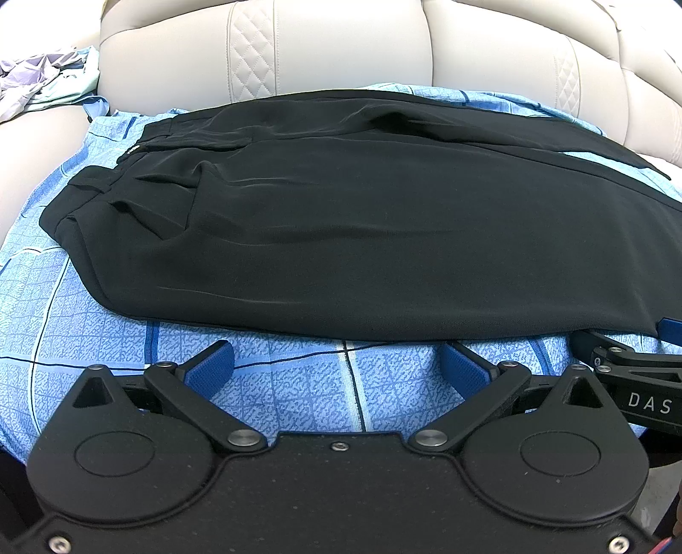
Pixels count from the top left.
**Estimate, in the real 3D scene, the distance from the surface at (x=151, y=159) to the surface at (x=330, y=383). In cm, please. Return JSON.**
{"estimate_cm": 31.3}

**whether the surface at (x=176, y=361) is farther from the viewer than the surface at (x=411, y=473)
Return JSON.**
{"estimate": true}

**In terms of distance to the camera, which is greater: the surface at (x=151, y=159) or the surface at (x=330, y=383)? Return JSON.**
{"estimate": "surface at (x=151, y=159)"}

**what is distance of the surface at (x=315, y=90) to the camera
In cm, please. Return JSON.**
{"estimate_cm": 44.4}

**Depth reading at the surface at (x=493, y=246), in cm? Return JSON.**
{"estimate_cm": 19.3}

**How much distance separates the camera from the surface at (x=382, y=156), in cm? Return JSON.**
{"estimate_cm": 25.8}

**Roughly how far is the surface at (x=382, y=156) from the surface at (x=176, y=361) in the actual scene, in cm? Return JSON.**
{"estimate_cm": 22.0}

